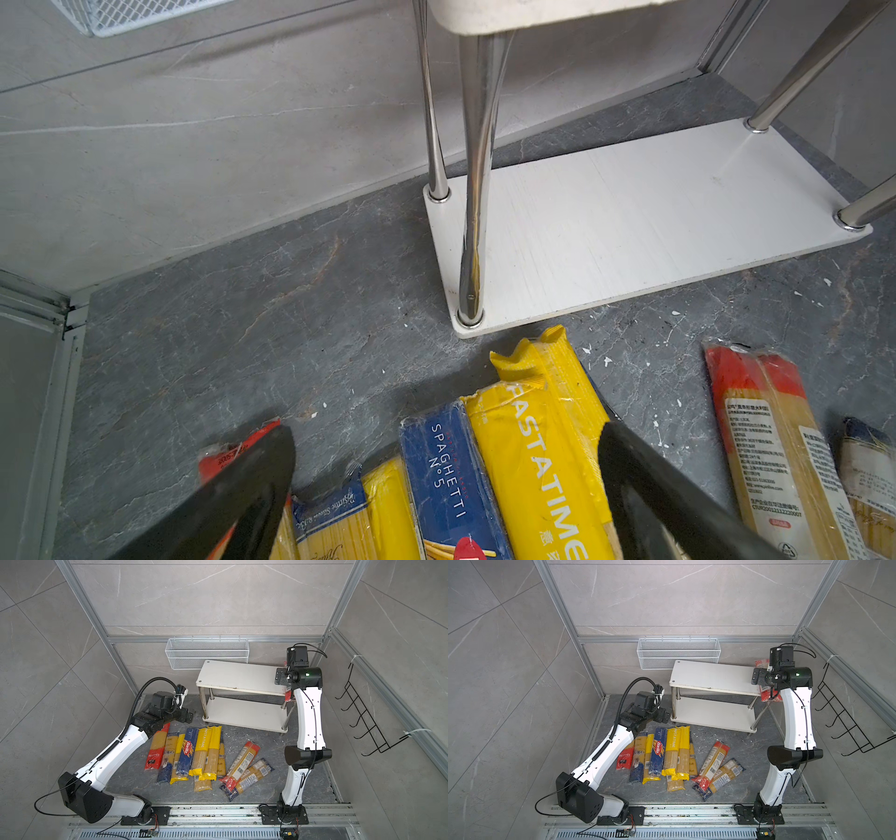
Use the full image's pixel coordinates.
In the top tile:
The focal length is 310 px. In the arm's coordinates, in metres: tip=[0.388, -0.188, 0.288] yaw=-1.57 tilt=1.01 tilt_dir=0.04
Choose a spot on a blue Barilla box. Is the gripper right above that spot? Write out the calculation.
Blue Barilla box: at (451, 480)
Spot straight below the gripper: (459, 460)
Offset right in the picture ≈ -0.008 m
Offset up in the picture ≈ -0.014 m
Picture right, in the arm's axes = (cos(yaw), sin(yaw)) = (cos(-1.57), sin(-1.57)) = (0.001, -1.000)
Picture up, in the arm's axes = (-sin(yaw), cos(yaw)) = (1.000, 0.001)
Move = offset right · picture right + offset up · picture up = -0.008 · (0.001, -1.000) + (-0.014) · (1.000, 0.001) = (-0.014, 0.008) m
Goal = tip + move = (0.388, -0.188) + (-0.014, 0.008) = (0.374, -0.180) m
Length of the move = √((-0.014)² + 0.008²) = 0.016 m
Lined up (within 0.02 m)? 0.016 < 0.02, so yes
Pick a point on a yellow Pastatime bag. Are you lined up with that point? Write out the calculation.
Yellow Pastatime bag: at (538, 461)
Spot straight below the gripper: (459, 460)
Offset right in the picture ≈ 0.067 m
Offset up in the picture ≈ -0.001 m
Picture right, in the arm's axes = (cos(yaw), sin(yaw)) = (cos(-1.57), sin(-1.57)) = (0.001, -1.000)
Picture up, in the arm's axes = (-sin(yaw), cos(yaw)) = (1.000, 0.001)
Move = offset right · picture right + offset up · picture up = 0.067 · (0.001, -1.000) + (-0.001) · (1.000, 0.001) = (-0.001, -0.067) m
Goal = tip + move = (0.388, -0.188) + (-0.001, -0.067) = (0.387, -0.255) m
Length of the move = √((-0.001)² + (-0.067)²) = 0.067 m
Lined up (within 0.02 m)? 0.067 ≥ 0.02, so no
